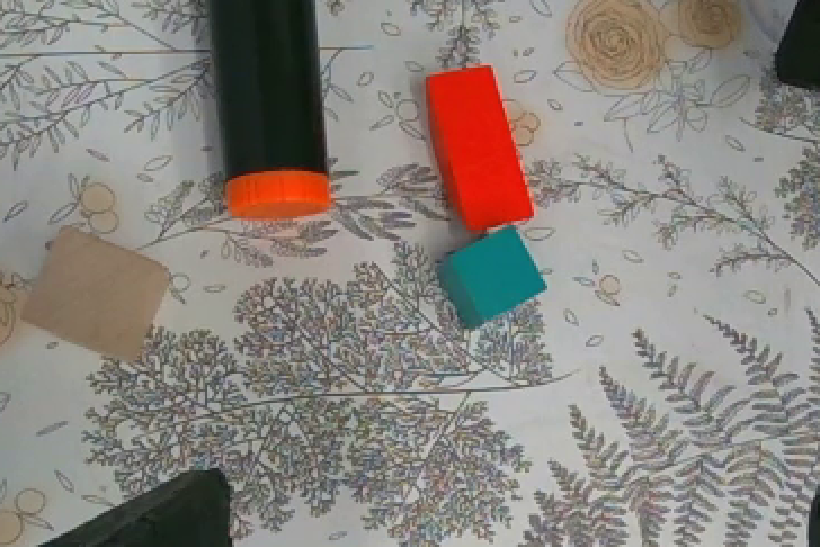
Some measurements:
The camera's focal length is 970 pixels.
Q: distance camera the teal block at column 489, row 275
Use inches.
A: about 12.5 in
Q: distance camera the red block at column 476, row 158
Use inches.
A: about 12.8 in
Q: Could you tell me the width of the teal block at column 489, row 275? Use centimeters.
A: about 3.0 cm
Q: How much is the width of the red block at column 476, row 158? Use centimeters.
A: about 2.5 cm
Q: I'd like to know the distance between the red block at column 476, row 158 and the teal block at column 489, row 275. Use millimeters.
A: about 42 mm
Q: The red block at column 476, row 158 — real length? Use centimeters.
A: about 5.4 cm
